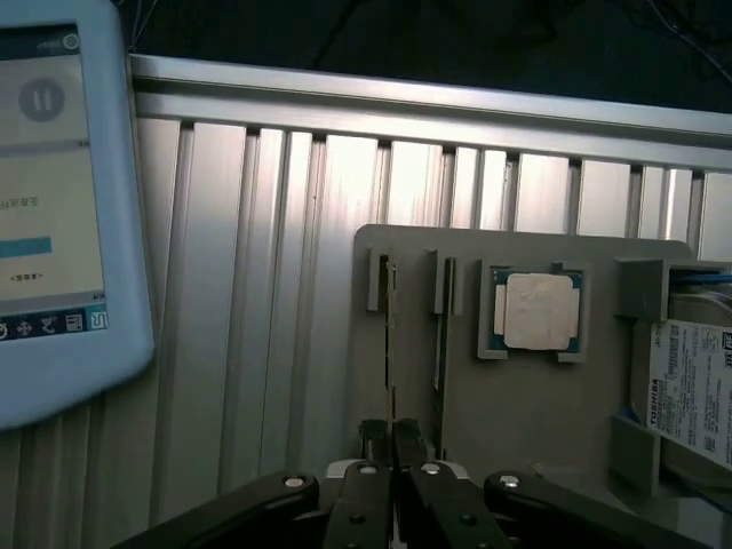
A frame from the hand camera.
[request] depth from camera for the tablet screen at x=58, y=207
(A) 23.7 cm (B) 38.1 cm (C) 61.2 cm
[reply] A
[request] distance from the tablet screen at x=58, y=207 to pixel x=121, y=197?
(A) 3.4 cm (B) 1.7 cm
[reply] A
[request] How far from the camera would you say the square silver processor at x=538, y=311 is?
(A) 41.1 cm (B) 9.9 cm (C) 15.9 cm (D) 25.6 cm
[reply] D
